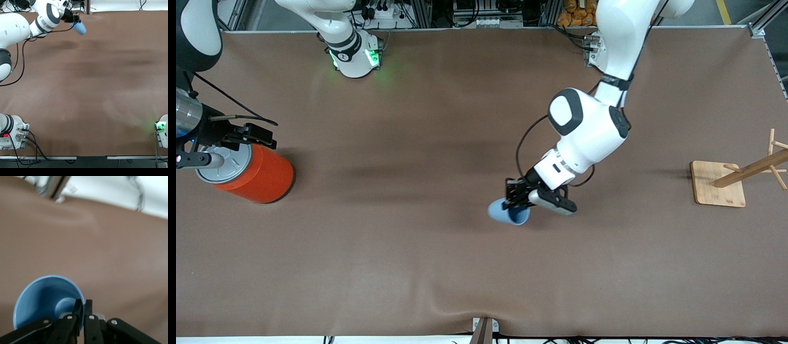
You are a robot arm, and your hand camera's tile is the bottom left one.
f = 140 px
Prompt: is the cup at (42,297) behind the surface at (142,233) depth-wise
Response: No

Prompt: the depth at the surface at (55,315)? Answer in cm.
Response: 19.9 centimetres

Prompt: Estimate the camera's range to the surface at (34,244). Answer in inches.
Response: 14.7 inches

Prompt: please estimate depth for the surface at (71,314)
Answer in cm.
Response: 12.4 centimetres

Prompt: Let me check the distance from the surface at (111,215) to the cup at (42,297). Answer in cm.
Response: 48.2 centimetres

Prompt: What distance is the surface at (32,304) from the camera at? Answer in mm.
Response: 160 millimetres

